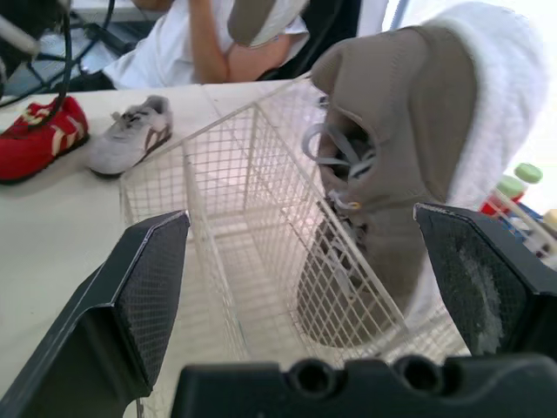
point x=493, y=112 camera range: 14.5 centimetres.
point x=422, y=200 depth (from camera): 16.8 centimetres.
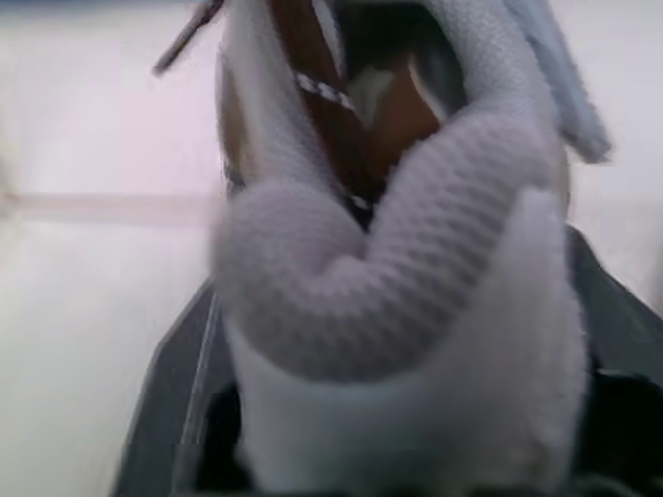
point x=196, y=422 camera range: 6.4 centimetres.
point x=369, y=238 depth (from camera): 6.1 centimetres.
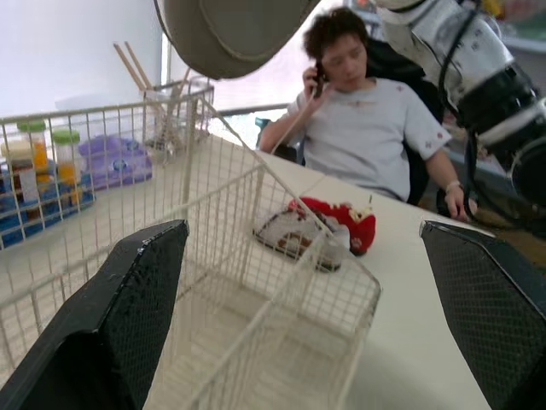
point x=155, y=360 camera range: 7.6 centimetres.
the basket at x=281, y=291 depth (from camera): 23.4 centimetres.
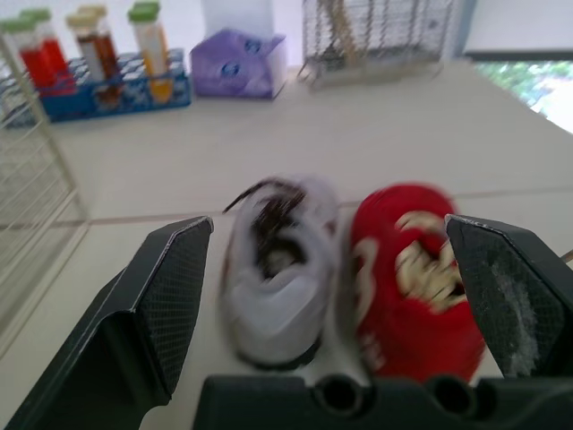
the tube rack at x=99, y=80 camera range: 44.4 centimetres.
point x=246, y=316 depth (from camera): 16.2 centimetres.
